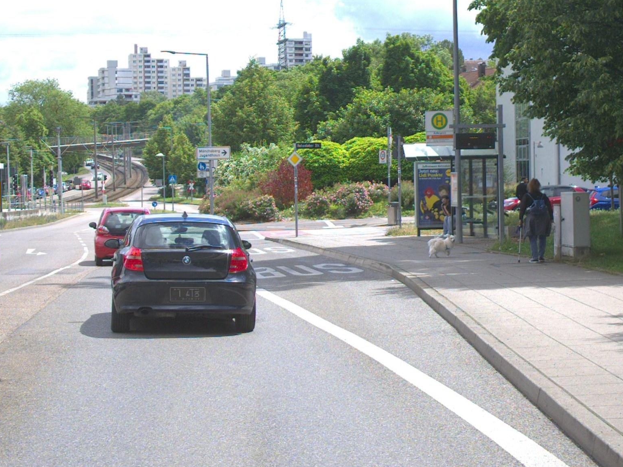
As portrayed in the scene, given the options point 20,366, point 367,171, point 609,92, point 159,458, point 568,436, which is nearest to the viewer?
point 159,458

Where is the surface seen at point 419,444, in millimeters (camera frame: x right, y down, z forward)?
(684, 1332, 8802)

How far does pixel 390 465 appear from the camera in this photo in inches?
328

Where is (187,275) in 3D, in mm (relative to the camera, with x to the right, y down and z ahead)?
(-1383, 461, 15425)

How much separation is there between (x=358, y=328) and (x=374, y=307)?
3026mm

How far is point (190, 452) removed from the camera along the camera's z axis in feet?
28.3

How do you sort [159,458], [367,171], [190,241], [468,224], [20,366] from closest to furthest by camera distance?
1. [159,458]
2. [20,366]
3. [190,241]
4. [468,224]
5. [367,171]

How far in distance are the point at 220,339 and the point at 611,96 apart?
9.67 meters

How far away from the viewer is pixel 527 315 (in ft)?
53.6

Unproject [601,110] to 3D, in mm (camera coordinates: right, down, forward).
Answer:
(5076, -2127, 24266)

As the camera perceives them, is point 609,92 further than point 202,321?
Yes

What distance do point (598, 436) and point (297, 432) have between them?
6.83 ft

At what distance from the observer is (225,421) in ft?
33.1

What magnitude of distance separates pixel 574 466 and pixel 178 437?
8.76 ft

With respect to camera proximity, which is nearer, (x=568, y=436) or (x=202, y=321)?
(x=568, y=436)

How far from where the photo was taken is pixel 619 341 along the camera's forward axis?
1353cm

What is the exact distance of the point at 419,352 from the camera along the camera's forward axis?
14.2m

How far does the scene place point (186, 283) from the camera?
50.4 ft

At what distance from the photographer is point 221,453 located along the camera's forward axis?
8655mm

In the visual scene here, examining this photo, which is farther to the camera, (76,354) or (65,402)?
(76,354)

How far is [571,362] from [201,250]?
5044 mm

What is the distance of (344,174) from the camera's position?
249 feet

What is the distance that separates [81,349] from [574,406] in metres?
6.81
